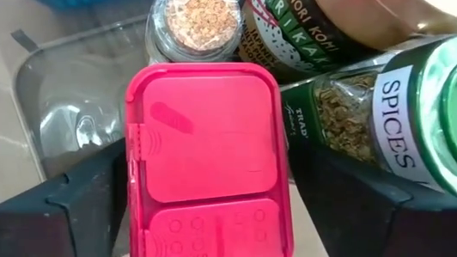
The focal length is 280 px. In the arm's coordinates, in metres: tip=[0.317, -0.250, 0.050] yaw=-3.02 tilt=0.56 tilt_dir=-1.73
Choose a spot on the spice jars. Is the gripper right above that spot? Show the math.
Spice jars: pixel (374, 113)
Spot straight below the gripper: (219, 151)
Error right in the image ~ 0.033 m
Error up in the image ~ 0.010 m
Image right, in the arm's axes = (cos(yaw), sin(yaw)) = (cos(-3.02), sin(-3.02)) = (-0.993, -0.121)
Image up, in the arm's axes = (-sin(yaw), cos(yaw)) = (0.121, -0.993)
Move = error right * image right + error up * image up = 0.033 * (-0.993, -0.121) + 0.010 * (0.121, -0.993) = (-0.032, -0.014) m
Target = tip + move = (0.317, -0.250) + (-0.032, -0.014) = (0.285, -0.264) m
Length of the move = sqrt((-0.032)**2 + (-0.014)**2) = 0.035 m
Lined up (within 0.02 m)? 0.035 >= 0.02, so no
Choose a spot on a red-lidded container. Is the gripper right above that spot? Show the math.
Red-lidded container: pixel (208, 156)
Spot straight below the gripper: (219, 151)
Error right in the image ~ -0.011 m
Error up in the image ~ -0.002 m
Image right, in the arm's axes = (cos(yaw), sin(yaw)) = (cos(-3.02), sin(-3.02)) = (-0.993, -0.121)
Image up, in the arm's axes = (-sin(yaw), cos(yaw)) = (0.121, -0.993)
Move = error right * image right + error up * image up = -0.011 * (-0.993, -0.121) + (-0.002) * (0.121, -0.993) = (0.011, 0.003) m
Target = tip + move = (0.317, -0.250) + (0.011, 0.003) = (0.328, -0.247) m
Length of the move = sqrt(0.011**2 + 0.003**2) = 0.011 m
Lined up (within 0.02 m)? 0.011 < 0.02, so yes
